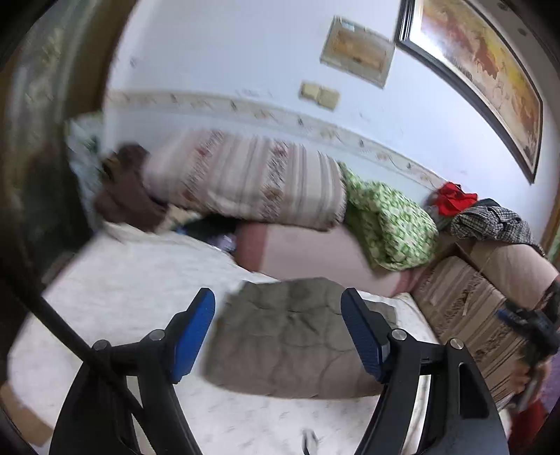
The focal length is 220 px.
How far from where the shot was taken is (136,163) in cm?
65.8

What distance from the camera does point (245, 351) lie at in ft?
1.267

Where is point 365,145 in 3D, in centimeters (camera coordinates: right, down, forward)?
(39.7, -41.0, 86.7)

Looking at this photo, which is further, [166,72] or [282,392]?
[166,72]

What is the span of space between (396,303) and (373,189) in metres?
0.506

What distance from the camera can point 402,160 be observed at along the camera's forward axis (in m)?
0.892

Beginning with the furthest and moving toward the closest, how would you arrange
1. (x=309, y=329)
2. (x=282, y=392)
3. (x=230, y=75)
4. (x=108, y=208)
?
(x=230, y=75) > (x=108, y=208) > (x=309, y=329) > (x=282, y=392)

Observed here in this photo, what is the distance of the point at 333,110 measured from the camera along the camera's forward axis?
2.627 ft

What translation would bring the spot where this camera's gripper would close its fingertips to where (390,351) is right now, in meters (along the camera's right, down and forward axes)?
(0.043, 0.010, -0.065)

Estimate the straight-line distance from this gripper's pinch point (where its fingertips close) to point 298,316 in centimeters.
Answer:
38.8

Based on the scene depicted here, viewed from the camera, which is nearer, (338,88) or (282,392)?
(282,392)

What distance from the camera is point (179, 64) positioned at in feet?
2.162

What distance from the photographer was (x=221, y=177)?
0.685m

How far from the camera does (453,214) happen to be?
29.40 inches

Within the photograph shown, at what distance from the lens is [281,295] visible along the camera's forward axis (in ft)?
1.752

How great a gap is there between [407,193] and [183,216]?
3.468ft

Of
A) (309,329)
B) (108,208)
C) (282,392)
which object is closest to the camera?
(282,392)

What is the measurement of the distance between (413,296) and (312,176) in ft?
2.464

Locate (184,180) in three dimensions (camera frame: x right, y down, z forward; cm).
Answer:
(-31.6, -18.2, 66.1)

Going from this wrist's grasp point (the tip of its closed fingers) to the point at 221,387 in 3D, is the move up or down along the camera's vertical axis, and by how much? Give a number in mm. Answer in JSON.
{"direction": "down", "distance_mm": 273}

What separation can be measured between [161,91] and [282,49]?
0.569m

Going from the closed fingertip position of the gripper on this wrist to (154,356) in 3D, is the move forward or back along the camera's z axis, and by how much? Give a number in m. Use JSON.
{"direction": "back", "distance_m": 0.073}

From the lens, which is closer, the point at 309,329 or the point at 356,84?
the point at 309,329

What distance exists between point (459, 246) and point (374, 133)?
2.162 ft

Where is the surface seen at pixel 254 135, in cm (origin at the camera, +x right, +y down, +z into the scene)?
(-10.3, -42.0, 84.1)

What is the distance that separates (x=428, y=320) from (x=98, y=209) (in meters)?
1.443

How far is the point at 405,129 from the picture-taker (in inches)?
32.51
